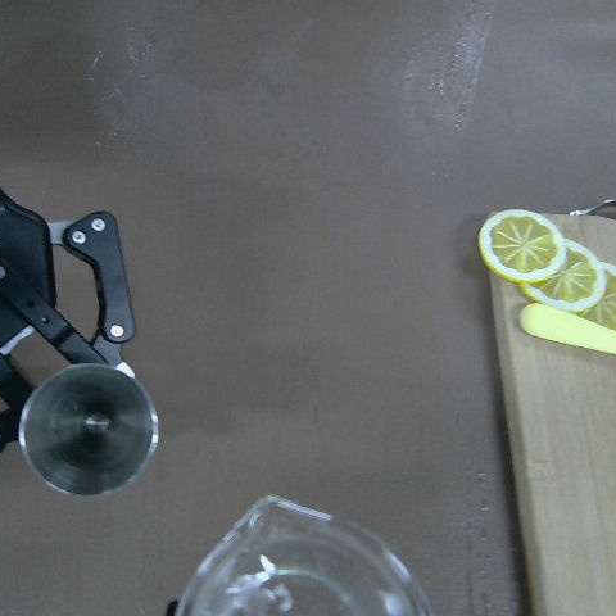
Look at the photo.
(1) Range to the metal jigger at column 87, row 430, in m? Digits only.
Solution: 0.246
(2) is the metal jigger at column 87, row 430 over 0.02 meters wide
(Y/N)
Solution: Y
